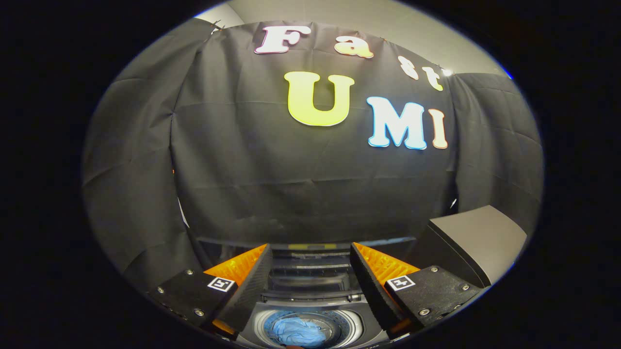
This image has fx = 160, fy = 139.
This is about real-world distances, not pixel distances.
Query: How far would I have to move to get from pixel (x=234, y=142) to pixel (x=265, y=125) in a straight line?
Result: roughly 145 millimetres
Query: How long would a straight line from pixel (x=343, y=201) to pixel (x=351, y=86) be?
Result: roughly 641 millimetres
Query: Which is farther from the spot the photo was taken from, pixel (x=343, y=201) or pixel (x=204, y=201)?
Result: pixel (x=343, y=201)
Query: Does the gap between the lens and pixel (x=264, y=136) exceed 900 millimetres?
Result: no
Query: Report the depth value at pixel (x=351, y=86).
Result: roughly 605 millimetres
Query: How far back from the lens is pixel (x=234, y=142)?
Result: roughly 548 millimetres
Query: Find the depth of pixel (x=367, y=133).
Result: roughly 677 millimetres
